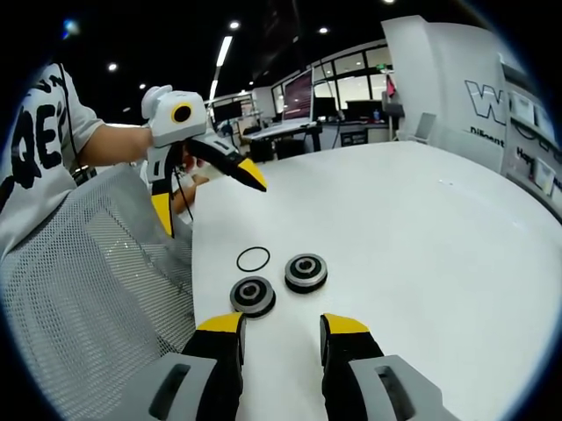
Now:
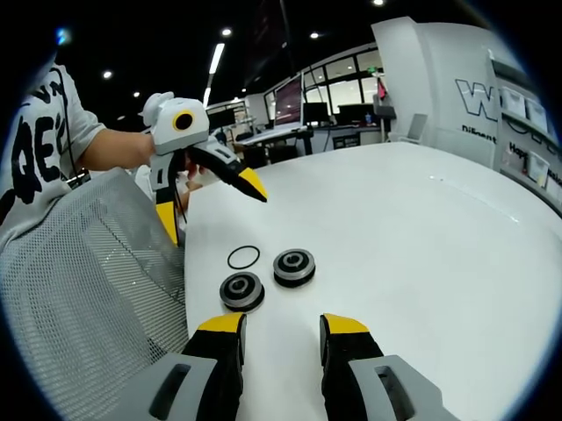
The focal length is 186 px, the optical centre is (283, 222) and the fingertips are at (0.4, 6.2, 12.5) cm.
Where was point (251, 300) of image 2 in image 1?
[263, 306]
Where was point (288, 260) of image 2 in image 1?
[300, 266]
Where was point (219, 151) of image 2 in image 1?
[217, 143]
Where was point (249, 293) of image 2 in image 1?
[261, 299]
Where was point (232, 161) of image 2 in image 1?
[231, 153]
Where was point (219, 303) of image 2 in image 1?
[230, 308]
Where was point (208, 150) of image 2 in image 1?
[206, 142]
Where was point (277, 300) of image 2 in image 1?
[288, 306]
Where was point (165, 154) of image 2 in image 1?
[163, 147]
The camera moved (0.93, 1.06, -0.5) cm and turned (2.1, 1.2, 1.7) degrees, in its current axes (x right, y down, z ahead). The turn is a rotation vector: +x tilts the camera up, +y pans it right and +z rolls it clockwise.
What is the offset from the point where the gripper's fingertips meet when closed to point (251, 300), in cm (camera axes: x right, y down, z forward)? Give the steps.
Same point in image 1: (263, 306)
Lens distortion: too large to triangulate
Depth ≈ 15.3 cm
Right of the camera ≈ -2.8 cm
Down from the camera ≈ 6.9 cm
From the fingertips = (right, down, depth) − fingertips = (-2.8, 6.9, 15.3) − (0.4, 6.2, 12.5) = (-3.2, 0.7, 2.8) cm
Would the fingertips close on that exact spot? no
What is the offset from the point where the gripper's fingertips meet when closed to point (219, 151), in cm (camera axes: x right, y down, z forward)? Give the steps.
Same point in image 1: (217, 143)
Lens distortion: too large to triangulate
Depth ≈ 22.4 cm
Right of the camera ≈ -8.6 cm
Down from the camera ≈ -9.5 cm
From the fingertips = (right, down, depth) − fingertips = (-8.6, -9.5, 22.4) − (0.4, 6.2, 12.5) = (-9.0, -15.7, 9.9) cm
Would the fingertips close on that exact spot? no
